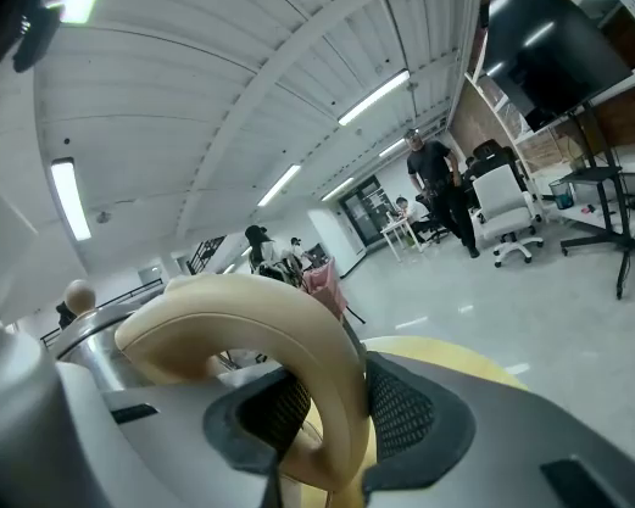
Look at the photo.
Prompt: How far are point (472, 290) and point (357, 202) from each other? Report lengths in feet. Tell me briefly.
Response: 14.5 ft

Prompt: How far are point (237, 313) and point (472, 288) from each other? Report lengths in feet. Tell me briefly.
Response: 6.5 ft

Prompt: How far are point (429, 100) and point (328, 95) from each other? Report lengths in feet. Tell me briefly.
Response: 9.4 ft

Prompt: So which is further, point (357, 202) or point (237, 313)? Tell me briefly.
Response: Point (357, 202) lies farther out.

Prompt: What depth would a depth sensor at the camera report for point (255, 208)? Report lengths in feet. Tell me briefly.
Response: Somewhere near 15.8 ft.

